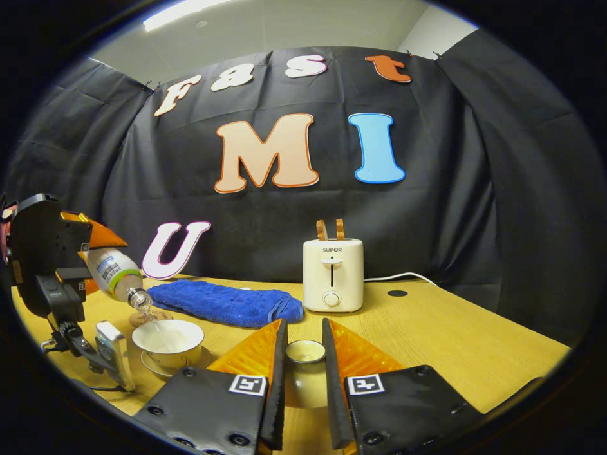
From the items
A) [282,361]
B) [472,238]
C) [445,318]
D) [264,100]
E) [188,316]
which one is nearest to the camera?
[282,361]

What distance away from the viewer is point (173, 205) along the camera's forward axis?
2.757 ft

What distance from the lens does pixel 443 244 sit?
0.634m

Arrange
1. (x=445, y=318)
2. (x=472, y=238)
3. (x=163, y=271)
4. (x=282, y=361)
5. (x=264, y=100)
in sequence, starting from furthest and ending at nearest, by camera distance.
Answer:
(x=264, y=100), (x=163, y=271), (x=472, y=238), (x=445, y=318), (x=282, y=361)

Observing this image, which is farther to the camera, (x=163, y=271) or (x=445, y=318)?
(x=163, y=271)

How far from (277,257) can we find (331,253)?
1.263 feet

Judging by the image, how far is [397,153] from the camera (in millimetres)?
654

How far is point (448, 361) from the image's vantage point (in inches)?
6.50

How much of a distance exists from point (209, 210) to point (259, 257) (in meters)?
0.311

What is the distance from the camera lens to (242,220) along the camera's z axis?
771 millimetres

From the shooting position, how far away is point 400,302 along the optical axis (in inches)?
17.23

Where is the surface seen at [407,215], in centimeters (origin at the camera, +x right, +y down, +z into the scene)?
(36.5, -5.0, 65.4)

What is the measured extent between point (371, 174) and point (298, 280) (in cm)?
51.7

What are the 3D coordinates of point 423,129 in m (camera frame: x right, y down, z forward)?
(0.471, -0.446, 0.625)

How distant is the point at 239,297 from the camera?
1.474 feet

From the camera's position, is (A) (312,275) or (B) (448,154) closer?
(A) (312,275)

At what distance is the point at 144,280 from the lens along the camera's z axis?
0.606 metres

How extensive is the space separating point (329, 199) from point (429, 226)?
0.386 m

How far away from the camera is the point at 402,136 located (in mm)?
647

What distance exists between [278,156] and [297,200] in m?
0.201

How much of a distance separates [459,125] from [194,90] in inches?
53.86

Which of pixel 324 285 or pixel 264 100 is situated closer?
pixel 324 285

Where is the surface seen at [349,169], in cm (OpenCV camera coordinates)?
(16.4, -23.4, 69.0)
